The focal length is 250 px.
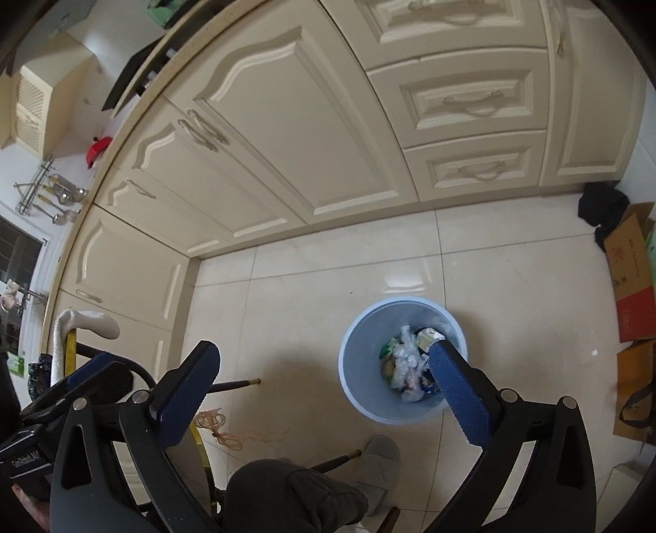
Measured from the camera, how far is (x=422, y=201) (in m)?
0.661

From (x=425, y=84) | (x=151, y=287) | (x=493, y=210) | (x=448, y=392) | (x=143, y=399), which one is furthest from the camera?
(x=151, y=287)

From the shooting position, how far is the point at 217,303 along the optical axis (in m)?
1.059

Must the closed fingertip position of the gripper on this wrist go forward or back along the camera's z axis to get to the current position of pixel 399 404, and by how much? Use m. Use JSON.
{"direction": "forward", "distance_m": 0.339}

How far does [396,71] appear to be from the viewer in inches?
12.95

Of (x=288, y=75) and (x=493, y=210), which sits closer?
(x=288, y=75)

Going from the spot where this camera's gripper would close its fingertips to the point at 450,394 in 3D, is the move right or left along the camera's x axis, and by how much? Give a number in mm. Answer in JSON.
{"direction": "right", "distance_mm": 53}

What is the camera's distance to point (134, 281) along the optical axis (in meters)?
0.905

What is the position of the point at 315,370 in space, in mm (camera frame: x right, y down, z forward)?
(-21, 304, 718)

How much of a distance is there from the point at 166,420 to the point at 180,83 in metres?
0.560

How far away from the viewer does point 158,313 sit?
3.289 feet

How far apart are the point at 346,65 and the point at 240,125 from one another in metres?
0.264

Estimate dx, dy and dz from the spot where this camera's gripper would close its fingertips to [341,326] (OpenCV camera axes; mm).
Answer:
(56, 135, 602)

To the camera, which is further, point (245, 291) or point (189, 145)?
point (245, 291)

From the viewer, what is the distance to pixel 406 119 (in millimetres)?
428

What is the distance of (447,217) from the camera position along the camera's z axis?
0.683 m

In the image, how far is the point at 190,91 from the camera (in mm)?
371

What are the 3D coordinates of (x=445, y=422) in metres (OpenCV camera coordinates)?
(0.304, 0.377, 0.484)

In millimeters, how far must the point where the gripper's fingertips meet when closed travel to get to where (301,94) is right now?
457

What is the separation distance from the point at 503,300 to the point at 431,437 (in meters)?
0.391

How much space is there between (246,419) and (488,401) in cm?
91.7

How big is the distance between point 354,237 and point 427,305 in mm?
428

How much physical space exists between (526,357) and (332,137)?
695 mm

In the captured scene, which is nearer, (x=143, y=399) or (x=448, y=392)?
(x=143, y=399)

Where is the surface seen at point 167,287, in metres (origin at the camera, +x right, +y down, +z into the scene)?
(-0.754, 0.092, 1.067)

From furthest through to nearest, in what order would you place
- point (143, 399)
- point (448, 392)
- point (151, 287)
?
point (151, 287) → point (448, 392) → point (143, 399)

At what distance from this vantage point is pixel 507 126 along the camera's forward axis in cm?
36.3
